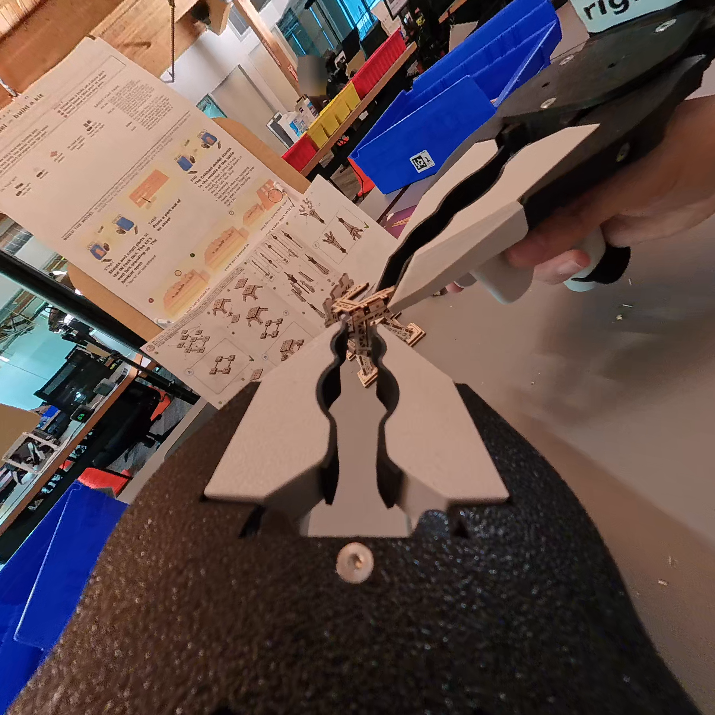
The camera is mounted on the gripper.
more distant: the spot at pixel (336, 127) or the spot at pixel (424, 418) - The spot at pixel (336, 127)
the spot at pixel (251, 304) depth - 16.6 inches
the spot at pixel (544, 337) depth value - 8.6 inches
